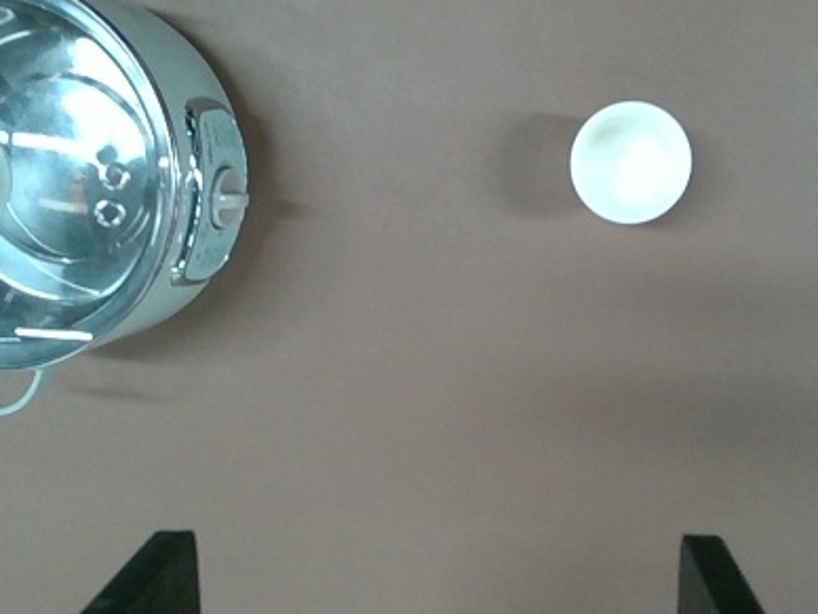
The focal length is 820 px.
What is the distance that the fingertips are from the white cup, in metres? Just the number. 0.428
